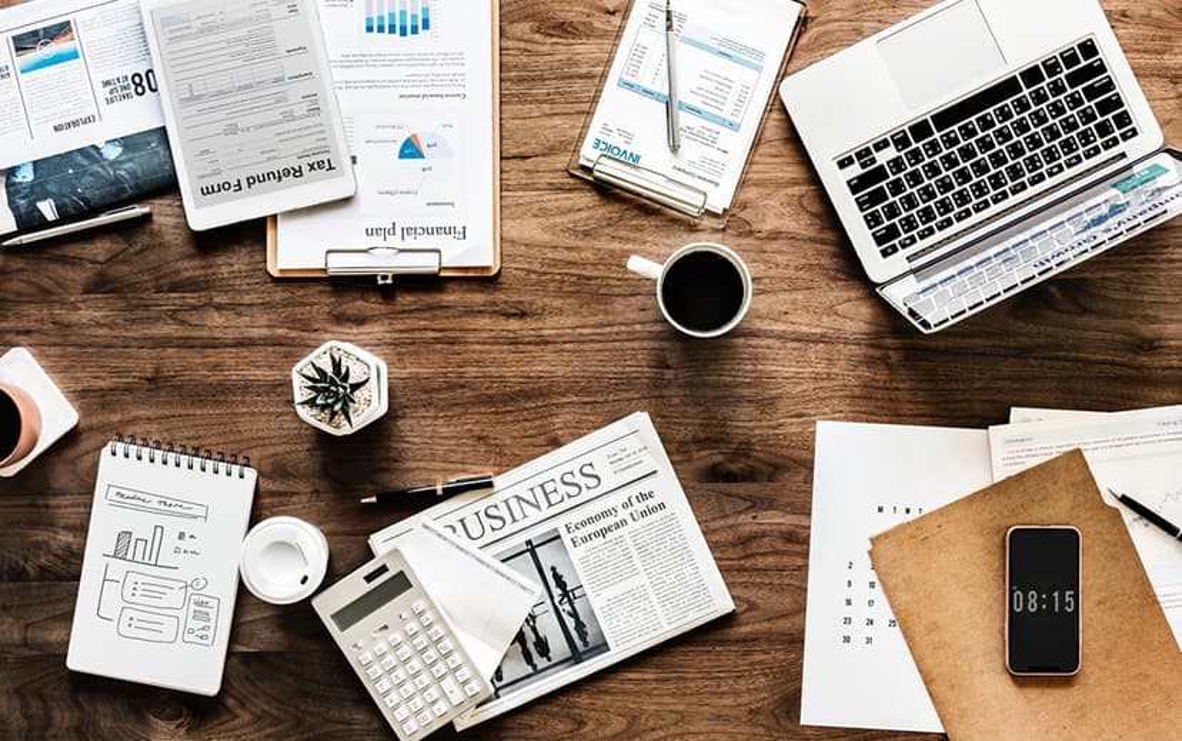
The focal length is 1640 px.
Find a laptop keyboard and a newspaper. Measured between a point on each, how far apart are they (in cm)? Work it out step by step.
Laptop keyboard: at (988, 149), depth ≈ 153.6 cm
Newspaper: at (587, 558), depth ≈ 161.2 cm
Offset in the image plane ≈ 54.2 cm
Depth offset = 161.2 - 153.6 = 7.6 cm
Straight-line distance = √(offset in the image plane² + depth offset²) = √(54.2² + 7.6²) = 54.7 cm
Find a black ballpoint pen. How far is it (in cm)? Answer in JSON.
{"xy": [437, 489], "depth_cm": 159.8}
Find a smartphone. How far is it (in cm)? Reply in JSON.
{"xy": [1042, 600], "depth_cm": 157.3}
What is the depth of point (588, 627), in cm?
161.1
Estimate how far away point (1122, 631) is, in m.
1.570
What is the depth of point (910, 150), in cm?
154.5
